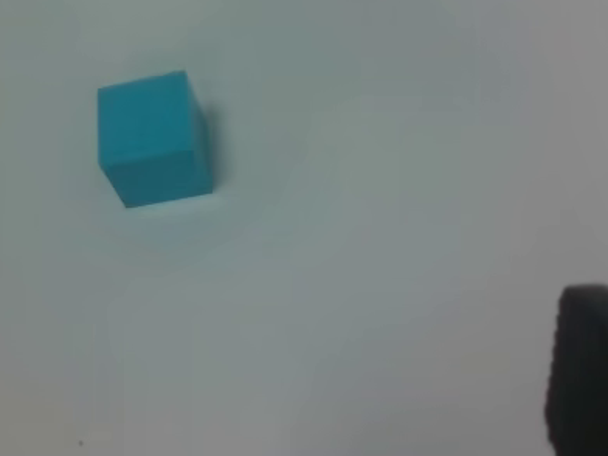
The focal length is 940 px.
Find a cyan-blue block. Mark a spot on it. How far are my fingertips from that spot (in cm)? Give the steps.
Where the fingertips would meet: pixel (185, 337), depth ≈ 12.0 cm
Cyan-blue block: pixel (154, 155), depth ≈ 36.3 cm
Ahead = object depth - fingertip depth = 36.3 - 12.0 = 24.3 cm
Right of the fingertips ≈ -0.7 cm
Down from the fingertips ≈ -0.9 cm
Distance = sqrt(ahead^2 + right^2 + down^2) = sqrt(24.3^2 + (-0.7)^2 + (-0.9)^2) = 24.3 cm
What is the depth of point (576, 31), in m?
0.402
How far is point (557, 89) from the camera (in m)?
0.388
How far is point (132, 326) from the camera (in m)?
0.370
